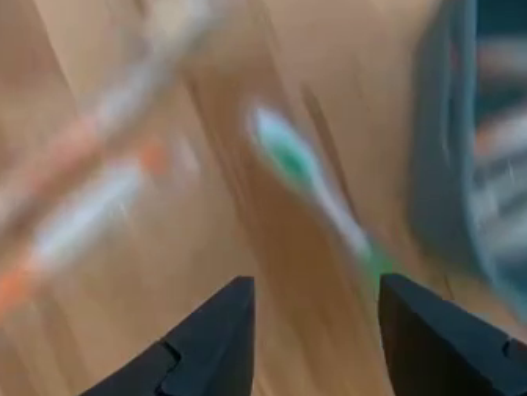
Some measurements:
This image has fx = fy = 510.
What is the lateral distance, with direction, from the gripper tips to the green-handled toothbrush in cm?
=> Left by 0.8 centimeters.
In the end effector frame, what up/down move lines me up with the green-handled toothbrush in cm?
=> Up by 0.8 centimeters.
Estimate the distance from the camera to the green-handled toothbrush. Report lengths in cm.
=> 19.9 centimeters.
